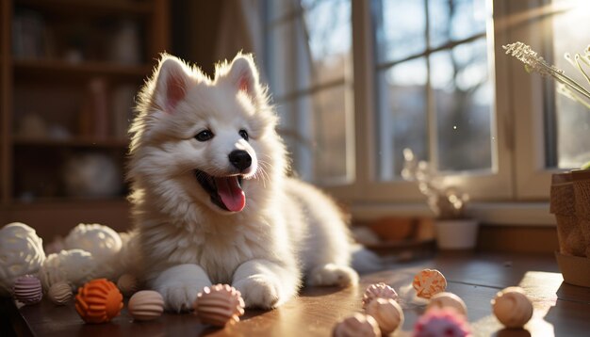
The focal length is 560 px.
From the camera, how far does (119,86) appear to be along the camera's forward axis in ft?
11.2

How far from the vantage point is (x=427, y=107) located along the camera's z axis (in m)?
2.24

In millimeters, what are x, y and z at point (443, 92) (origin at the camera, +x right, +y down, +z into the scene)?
(582, -298, 2180)

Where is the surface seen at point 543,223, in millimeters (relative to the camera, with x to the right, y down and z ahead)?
(746, 166, 1670)

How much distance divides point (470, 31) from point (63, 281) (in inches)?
62.4

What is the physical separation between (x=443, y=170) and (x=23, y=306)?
1572 millimetres

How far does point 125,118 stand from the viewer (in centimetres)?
327

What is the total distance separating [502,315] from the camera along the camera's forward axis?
83 cm

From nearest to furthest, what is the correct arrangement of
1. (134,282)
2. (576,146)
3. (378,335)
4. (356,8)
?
(378,335) → (134,282) → (576,146) → (356,8)

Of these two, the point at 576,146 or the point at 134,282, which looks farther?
the point at 576,146

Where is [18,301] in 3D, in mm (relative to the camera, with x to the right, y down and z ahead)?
(-575, 277, 1154)

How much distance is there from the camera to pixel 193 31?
145 inches

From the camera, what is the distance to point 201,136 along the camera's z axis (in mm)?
1164

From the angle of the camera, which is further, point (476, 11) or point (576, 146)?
point (476, 11)

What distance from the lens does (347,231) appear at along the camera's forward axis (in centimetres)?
176

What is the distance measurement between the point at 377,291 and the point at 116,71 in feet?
8.57

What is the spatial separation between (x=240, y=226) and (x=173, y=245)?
0.15 m

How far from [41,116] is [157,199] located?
2.48 meters

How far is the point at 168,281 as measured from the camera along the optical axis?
106 centimetres

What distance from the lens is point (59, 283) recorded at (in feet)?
3.77

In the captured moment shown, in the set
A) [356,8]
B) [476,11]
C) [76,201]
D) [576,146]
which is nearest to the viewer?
[576,146]

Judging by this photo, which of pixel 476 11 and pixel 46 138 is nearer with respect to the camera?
pixel 476 11

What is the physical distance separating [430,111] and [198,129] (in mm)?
1314
